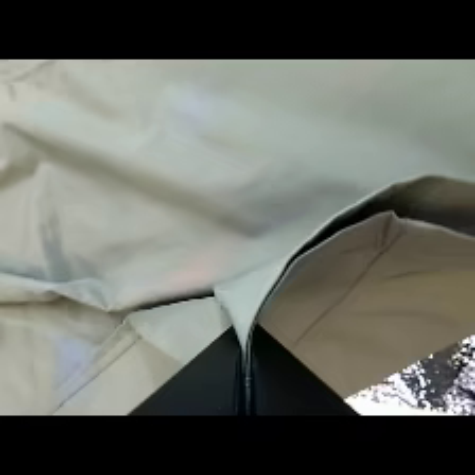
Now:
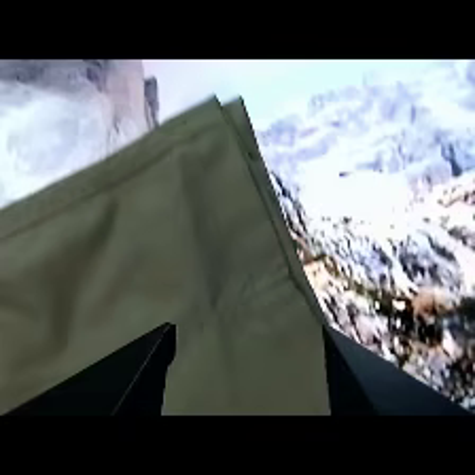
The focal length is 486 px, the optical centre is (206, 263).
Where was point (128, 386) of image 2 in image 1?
on the gripper
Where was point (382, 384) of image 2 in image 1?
on the gripper
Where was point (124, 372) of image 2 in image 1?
on the gripper
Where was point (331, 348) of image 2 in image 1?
on the gripper
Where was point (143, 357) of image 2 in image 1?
on the gripper
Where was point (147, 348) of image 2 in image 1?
on the gripper
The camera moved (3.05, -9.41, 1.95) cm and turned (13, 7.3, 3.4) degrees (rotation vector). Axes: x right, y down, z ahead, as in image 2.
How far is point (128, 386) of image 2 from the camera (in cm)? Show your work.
Match in image 1: it moves with the camera, so can't triangulate
Depth ≈ 11.9 cm
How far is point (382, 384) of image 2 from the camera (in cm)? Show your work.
Match in image 1: it moves with the camera, so can't triangulate
Depth ≈ 11.9 cm
